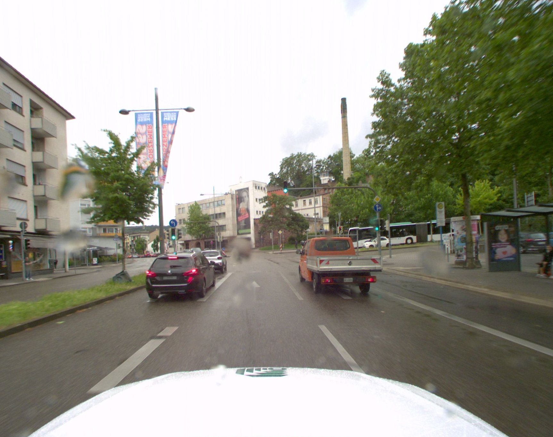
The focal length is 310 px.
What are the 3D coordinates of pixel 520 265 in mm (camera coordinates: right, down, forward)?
(13386, 2621, 17941)

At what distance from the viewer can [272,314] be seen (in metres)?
7.28

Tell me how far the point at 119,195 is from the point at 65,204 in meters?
24.5

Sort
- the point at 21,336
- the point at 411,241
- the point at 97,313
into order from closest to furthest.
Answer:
1. the point at 21,336
2. the point at 97,313
3. the point at 411,241

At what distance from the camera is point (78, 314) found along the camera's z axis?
289 inches

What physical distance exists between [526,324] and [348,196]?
135 feet

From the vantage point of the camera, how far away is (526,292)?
9.01 m

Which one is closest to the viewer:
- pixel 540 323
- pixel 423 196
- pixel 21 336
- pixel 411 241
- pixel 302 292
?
pixel 21 336

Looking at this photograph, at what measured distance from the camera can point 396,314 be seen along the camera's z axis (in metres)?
7.20

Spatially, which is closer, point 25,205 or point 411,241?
point 25,205

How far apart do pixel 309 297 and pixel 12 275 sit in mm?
25106

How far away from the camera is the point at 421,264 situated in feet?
63.4

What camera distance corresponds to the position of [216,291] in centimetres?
1102

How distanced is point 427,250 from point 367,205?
10.0 metres

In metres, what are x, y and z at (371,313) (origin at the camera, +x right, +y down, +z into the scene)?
(2.17, 2.19, 7.21)

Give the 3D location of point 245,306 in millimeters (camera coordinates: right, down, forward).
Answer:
(-882, 2368, 8237)

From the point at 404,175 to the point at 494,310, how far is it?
9491 millimetres

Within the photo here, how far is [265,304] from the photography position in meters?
8.37

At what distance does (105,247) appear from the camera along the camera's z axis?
48.9 metres

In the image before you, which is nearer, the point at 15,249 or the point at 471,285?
the point at 471,285

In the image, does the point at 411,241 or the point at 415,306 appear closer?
the point at 415,306

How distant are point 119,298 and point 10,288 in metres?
12.2

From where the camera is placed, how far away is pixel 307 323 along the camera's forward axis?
6.30 meters
